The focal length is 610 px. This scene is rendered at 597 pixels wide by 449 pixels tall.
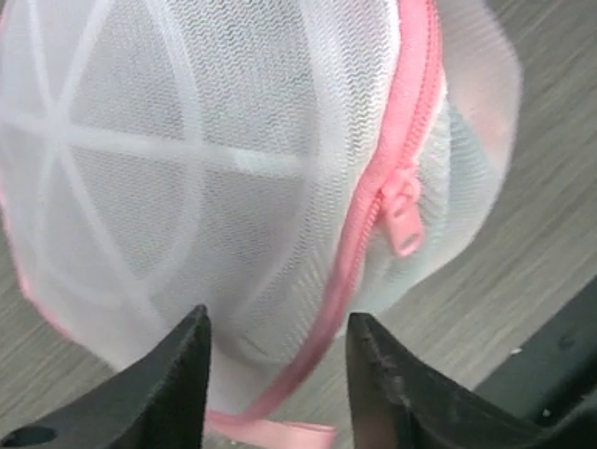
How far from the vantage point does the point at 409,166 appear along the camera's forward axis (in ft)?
0.380

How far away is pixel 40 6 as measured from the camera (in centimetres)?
13.7

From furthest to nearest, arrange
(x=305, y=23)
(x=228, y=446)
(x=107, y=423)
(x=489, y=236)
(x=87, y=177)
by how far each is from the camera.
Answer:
(x=489, y=236)
(x=228, y=446)
(x=87, y=177)
(x=305, y=23)
(x=107, y=423)

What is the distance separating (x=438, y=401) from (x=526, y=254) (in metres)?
0.237

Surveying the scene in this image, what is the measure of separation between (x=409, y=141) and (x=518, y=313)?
0.707 ft

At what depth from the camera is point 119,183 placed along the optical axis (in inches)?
5.19

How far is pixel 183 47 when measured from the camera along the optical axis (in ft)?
0.391

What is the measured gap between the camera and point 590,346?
307 mm

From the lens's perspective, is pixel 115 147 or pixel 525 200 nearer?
pixel 115 147

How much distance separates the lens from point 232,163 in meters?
0.120

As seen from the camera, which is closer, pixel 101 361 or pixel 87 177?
pixel 87 177

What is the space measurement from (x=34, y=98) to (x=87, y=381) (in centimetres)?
18.3

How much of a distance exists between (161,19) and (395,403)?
8.4cm

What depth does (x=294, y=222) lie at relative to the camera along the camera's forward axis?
118 millimetres

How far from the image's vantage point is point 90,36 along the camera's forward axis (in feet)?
0.423

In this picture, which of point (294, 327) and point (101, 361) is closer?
point (294, 327)

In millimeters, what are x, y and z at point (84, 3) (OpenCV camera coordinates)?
(-45, -46, 129)

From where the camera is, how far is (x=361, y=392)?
4.45 inches

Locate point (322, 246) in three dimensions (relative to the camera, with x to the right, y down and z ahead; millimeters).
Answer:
(5, 4, 118)

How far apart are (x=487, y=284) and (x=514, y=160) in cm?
6.5

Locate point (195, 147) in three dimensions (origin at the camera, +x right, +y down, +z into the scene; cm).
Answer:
(-2.1, -1.5, 12.2)

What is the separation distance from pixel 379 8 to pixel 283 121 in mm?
26

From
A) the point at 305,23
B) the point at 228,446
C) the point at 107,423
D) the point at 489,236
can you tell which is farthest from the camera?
the point at 489,236
